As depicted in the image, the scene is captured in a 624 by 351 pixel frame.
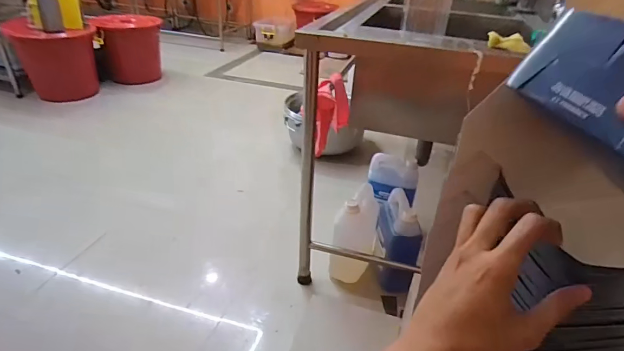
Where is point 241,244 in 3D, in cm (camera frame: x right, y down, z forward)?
(-37.2, 36.5, 200.1)

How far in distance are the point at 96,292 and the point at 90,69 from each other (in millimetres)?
1676

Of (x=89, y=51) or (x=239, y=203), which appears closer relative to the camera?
(x=239, y=203)

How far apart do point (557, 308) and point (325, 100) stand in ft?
2.69

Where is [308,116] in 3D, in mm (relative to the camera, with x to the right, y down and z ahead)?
(-8, -152, 974)

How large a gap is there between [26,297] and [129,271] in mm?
402

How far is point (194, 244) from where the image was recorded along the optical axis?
1.73m

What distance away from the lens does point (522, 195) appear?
36.1cm

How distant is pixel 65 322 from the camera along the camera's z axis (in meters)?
1.18

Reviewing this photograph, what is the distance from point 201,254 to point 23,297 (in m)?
0.72

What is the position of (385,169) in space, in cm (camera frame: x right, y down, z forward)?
(28.0, -2.2, 141.5)

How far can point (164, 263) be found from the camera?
5.204ft

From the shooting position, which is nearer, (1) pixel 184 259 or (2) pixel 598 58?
(2) pixel 598 58

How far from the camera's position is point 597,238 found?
352 mm

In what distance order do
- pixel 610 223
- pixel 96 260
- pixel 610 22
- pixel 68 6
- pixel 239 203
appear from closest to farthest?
pixel 610 22 → pixel 610 223 → pixel 96 260 → pixel 239 203 → pixel 68 6

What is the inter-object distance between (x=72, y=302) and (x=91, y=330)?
0.11 meters

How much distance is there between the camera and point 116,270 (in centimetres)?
147.9

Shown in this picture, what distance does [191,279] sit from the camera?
173.1 cm

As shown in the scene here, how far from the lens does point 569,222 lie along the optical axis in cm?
35.9

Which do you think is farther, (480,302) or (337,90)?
(337,90)

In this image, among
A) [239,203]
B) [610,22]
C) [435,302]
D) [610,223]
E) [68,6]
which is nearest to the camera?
[610,22]

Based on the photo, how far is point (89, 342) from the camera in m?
1.25

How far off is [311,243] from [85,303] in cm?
76.7
